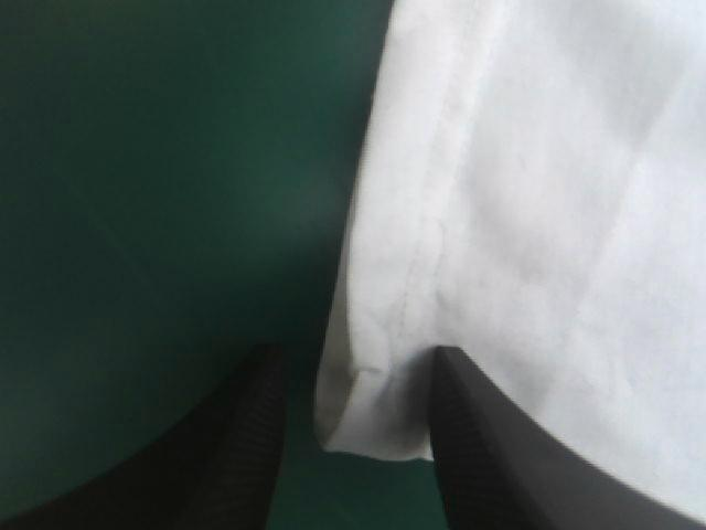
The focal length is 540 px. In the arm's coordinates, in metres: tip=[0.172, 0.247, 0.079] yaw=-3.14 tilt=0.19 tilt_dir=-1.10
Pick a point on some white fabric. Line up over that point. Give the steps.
White fabric: at (527, 220)
Spot straight below the gripper: (357, 382)
Error right in the image ≈ 0.033 m
Error up in the image ≈ 0.039 m
Image right, in the arm's axes = (cos(yaw), sin(yaw)) = (cos(-3.14), sin(-3.14)) = (-1.000, -0.002)
Image up, in the arm's axes = (-sin(yaw), cos(yaw)) = (0.002, -1.000)
Move = error right × image right + error up × image up = 0.033 × (-1.000, -0.002) + 0.039 × (0.002, -1.000) = (-0.033, -0.039) m
Goal = tip + move = (0.172, 0.247) + (-0.033, -0.039) = (0.139, 0.208) m
Length of the move = √((-0.033)² + (-0.039)²) = 0.051 m
Lined up already (within 0.02 m)? 0.051 ≥ 0.02, so no
